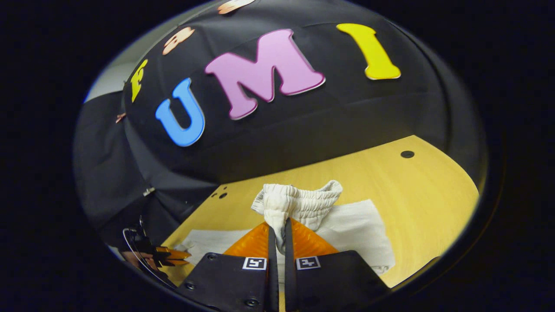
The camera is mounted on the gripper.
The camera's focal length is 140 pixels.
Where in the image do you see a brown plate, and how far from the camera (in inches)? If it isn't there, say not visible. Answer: not visible
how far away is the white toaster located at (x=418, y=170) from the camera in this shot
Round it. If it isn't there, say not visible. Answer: not visible
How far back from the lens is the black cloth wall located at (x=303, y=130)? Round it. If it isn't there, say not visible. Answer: 20 inches
